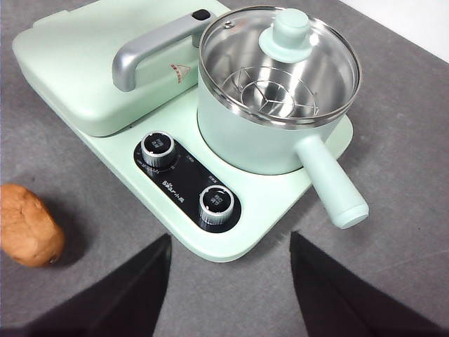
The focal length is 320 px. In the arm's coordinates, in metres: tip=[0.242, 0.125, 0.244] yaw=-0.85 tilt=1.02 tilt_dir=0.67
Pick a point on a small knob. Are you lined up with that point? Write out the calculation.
Small knob: at (215, 198)
Going straight down, the gripper lands: below the picture
Offset right in the picture ≈ 0.000 m
Offset up in the picture ≈ 0.106 m
Picture right, in the arm's axes = (cos(yaw), sin(yaw)) = (cos(-0.85), sin(-0.85)) = (0.660, -0.751)
Picture up, in the arm's axes = (-sin(yaw), cos(yaw)) = (0.751, 0.660)
Move = offset right × picture right + offset up × picture up = 0.000 × (0.660, -0.751) + 0.106 × (0.751, 0.660) = (0.080, 0.070) m
New position = tip + move = (0.242, 0.125) + (0.080, 0.070) = (0.322, 0.195) m
Distance to move = √(0.080² + 0.070²) = 0.106 m
Lined up (within 0.02 m)? 0.106 ≥ 0.02, so no
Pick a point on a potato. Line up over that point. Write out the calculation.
Potato: at (33, 240)
Going straight down, the gripper lands: below the picture
Offset right in the picture ≈ -0.163 m
Offset up in the picture ≈ 0.067 m
Picture right, in the arm's axes = (cos(yaw), sin(yaw)) = (cos(-0.85), sin(-0.85)) = (0.660, -0.751)
Picture up, in the arm's axes = (-sin(yaw), cos(yaw)) = (0.751, 0.660)
Move = offset right × picture right + offset up × picture up = -0.163 × (0.660, -0.751) + 0.067 × (0.751, 0.660) = (-0.057, 0.167) m
New position = tip + move = (0.242, 0.125) + (-0.057, 0.167) = (0.185, 0.292) m
Distance to move = √((-0.057)² + 0.167²) = 0.176 m
Lined up to begin with (within 0.02 m)? 0.176 ≥ 0.02, so no
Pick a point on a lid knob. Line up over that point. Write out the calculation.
Lid knob: at (284, 41)
Going straight down, the gripper lands: below the picture
Offset right in the picture ≈ 0.048 m
Offset up in the picture ≈ 0.204 m
Picture right, in the arm's axes = (cos(yaw), sin(yaw)) = (cos(-0.85), sin(-0.85)) = (0.660, -0.751)
Picture up, in the arm's axes = (-sin(yaw), cos(yaw)) = (0.751, 0.660)
Move = offset right × picture right + offset up × picture up = 0.048 × (0.660, -0.751) + 0.204 × (0.751, 0.660) = (0.185, 0.099) m
New position = tip + move = (0.242, 0.125) + (0.185, 0.099) = (0.427, 0.224) m
Distance to move = √(0.185² + 0.099²) = 0.210 m
Lined up to begin with (within 0.02 m)? 0.210 ≥ 0.02, so no
